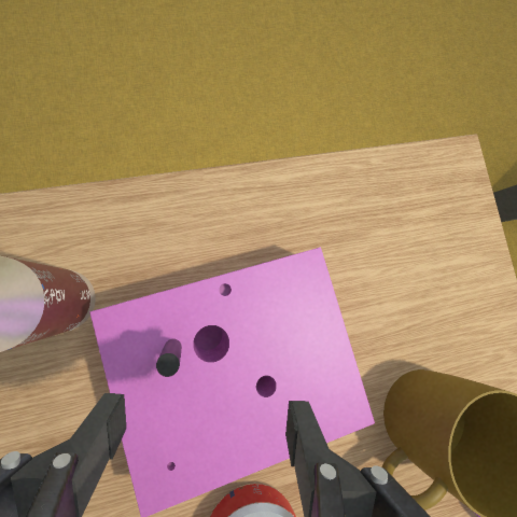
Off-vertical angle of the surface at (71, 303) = 0 degrees
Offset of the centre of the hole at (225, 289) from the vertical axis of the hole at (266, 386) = 8cm
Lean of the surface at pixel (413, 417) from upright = 2 degrees
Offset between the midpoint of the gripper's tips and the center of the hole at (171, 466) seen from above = 8cm
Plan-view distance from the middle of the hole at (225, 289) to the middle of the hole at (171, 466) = 14cm
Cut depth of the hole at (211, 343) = 5cm
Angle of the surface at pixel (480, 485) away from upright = 1 degree
